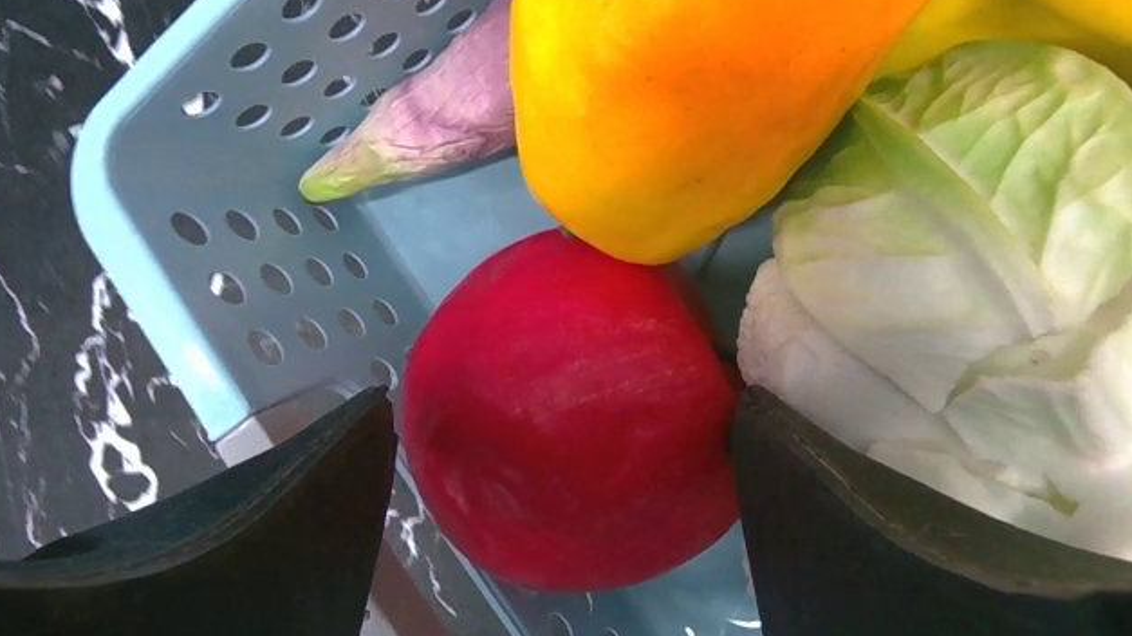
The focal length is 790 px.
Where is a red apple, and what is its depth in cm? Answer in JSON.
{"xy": [567, 405], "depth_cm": 13.5}
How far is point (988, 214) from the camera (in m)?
0.108
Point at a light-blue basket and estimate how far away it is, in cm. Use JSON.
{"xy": [280, 291], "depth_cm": 16.8}
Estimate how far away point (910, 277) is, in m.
0.116
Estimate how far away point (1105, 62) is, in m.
0.118
